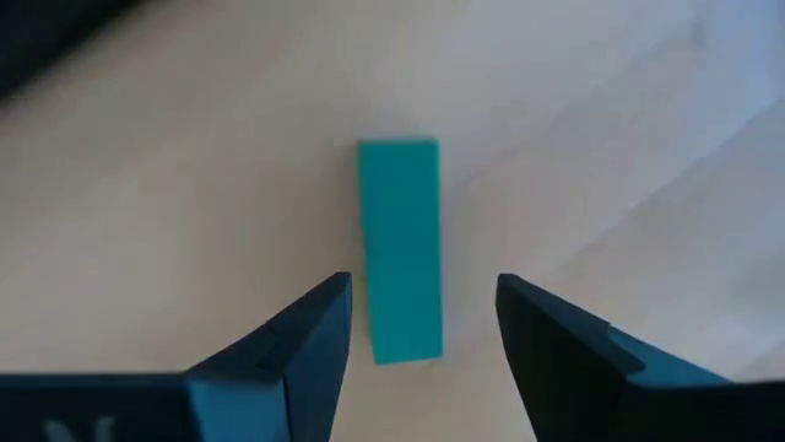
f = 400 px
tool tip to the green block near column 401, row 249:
29 millimeters.
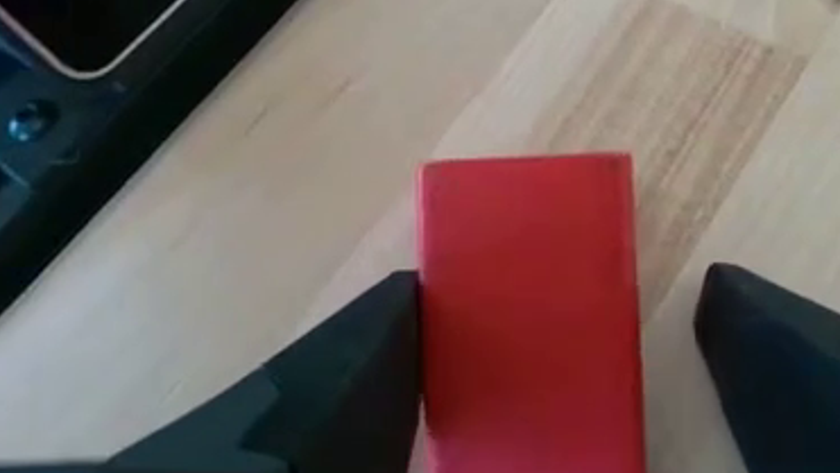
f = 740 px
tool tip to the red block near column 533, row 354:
19 millimeters.
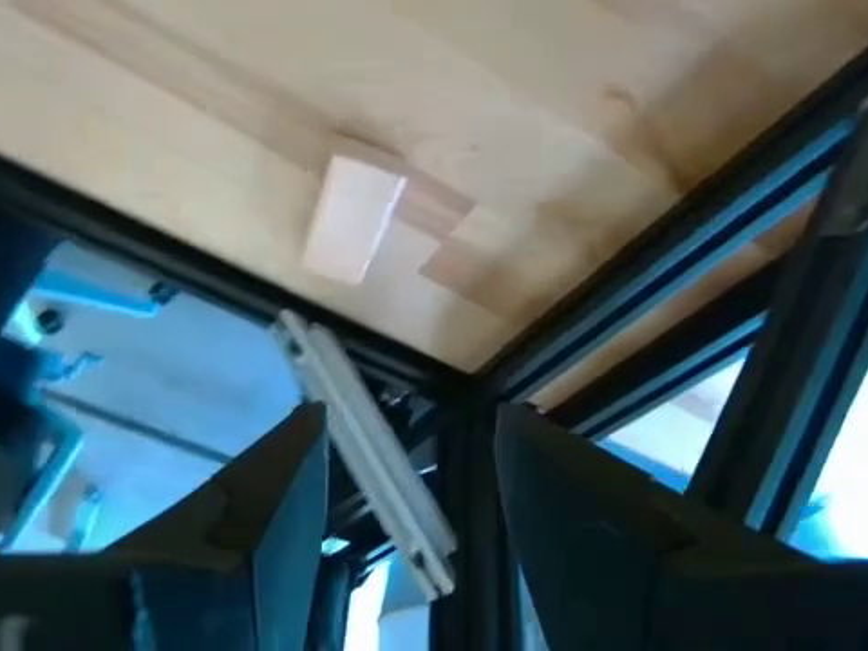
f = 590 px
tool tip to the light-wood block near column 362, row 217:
145 millimeters.
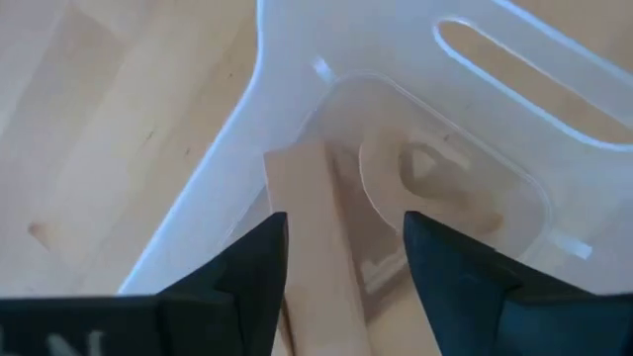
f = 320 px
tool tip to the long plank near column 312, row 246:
31 millimeters.
